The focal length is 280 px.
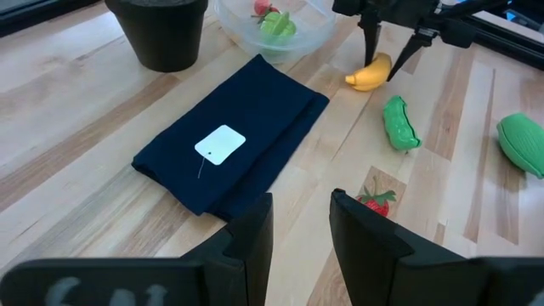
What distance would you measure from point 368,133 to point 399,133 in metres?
0.040

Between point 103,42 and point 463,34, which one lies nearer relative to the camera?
point 463,34

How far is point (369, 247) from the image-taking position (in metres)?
0.070

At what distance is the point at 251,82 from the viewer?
1.205 ft

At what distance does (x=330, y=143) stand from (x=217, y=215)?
16.5cm

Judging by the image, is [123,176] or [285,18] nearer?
[123,176]

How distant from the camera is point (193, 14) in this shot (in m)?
0.318

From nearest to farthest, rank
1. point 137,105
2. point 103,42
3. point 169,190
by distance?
point 169,190
point 137,105
point 103,42

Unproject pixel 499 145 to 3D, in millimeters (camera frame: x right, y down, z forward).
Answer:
(323, -15, 391)

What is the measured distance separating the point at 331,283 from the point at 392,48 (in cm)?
43.4

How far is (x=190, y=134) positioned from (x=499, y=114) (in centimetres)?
47.3

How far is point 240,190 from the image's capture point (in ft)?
0.910

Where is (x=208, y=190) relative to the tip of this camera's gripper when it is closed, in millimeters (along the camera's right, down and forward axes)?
(-72, 14, 151)

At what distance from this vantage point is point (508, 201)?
0.334m

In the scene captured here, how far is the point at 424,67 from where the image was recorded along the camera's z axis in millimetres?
482

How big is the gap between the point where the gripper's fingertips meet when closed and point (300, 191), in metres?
0.189

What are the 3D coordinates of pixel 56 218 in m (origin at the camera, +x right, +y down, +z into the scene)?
(-0.193, 0.056, 0.242)

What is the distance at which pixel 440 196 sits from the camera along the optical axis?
1.056 ft

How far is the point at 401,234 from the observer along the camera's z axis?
69 mm

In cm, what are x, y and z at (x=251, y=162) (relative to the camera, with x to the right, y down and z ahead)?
(-2.5, 0.7, 29.4)

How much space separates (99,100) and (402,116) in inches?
14.69

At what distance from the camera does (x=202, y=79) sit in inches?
14.70

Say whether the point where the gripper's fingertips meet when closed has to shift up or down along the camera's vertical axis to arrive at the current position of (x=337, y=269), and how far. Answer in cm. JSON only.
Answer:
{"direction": "down", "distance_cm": 8.7}

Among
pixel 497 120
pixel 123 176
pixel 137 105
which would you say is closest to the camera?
pixel 123 176

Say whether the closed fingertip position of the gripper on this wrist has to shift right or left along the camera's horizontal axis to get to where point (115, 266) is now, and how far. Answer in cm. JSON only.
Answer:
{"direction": "left", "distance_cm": 3.1}

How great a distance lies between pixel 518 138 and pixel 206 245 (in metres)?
0.448

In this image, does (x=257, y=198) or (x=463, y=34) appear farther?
(x=463, y=34)
